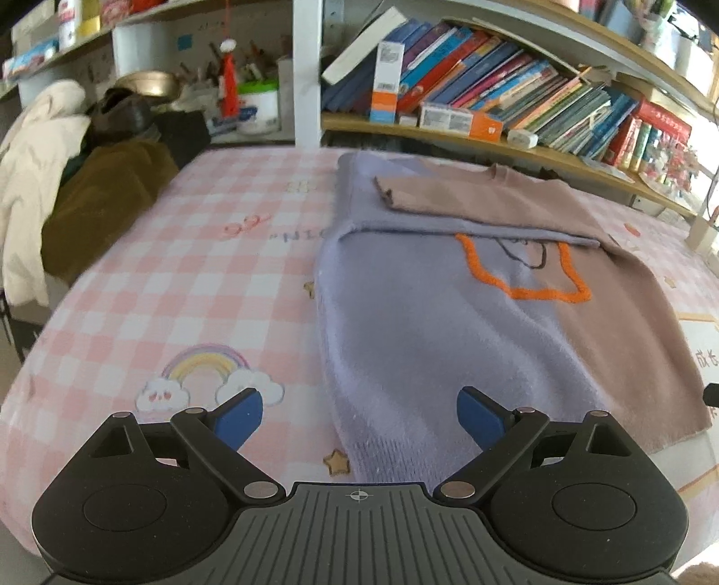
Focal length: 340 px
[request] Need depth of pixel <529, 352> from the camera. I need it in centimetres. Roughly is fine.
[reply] Pixel <529, 352> sits about 22 centimetres away.
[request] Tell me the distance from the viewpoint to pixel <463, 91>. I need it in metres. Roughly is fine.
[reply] That's 0.48 metres.
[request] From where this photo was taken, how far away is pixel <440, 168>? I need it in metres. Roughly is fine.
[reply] Around 0.44 metres.
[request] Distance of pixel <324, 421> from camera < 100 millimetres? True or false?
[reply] False
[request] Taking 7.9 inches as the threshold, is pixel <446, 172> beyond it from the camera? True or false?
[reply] True
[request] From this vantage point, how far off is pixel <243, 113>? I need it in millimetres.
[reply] Roughly 499 millimetres.
